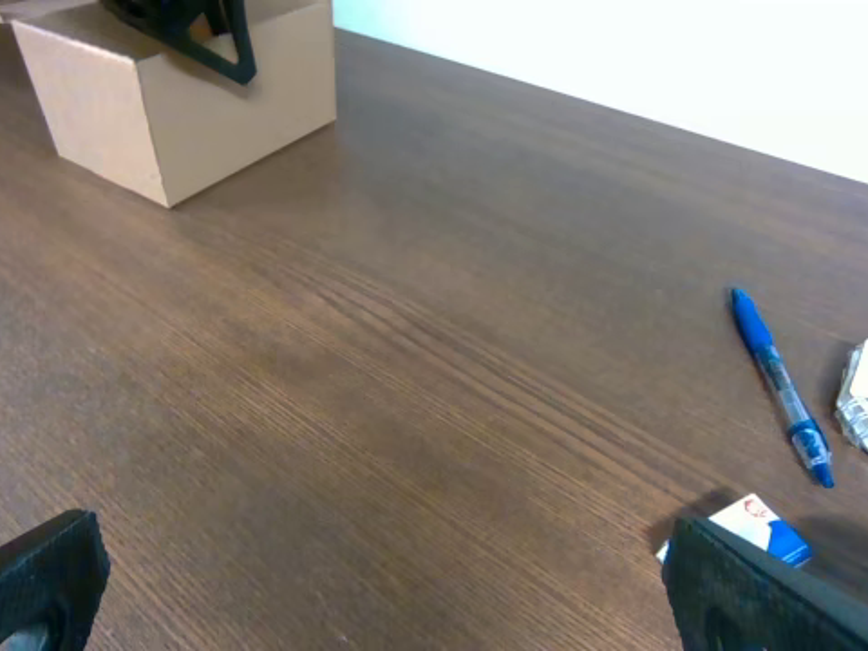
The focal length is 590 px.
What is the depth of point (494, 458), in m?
0.278
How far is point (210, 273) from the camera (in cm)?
37.1
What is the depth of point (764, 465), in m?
0.280
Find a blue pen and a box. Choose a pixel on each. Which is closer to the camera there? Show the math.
Blue pen: pixel (809, 440), depth ~ 28.3 cm
Box: pixel (161, 125), depth ~ 38.8 cm
Comparison: 28.3 < 38.8
Answer: blue pen
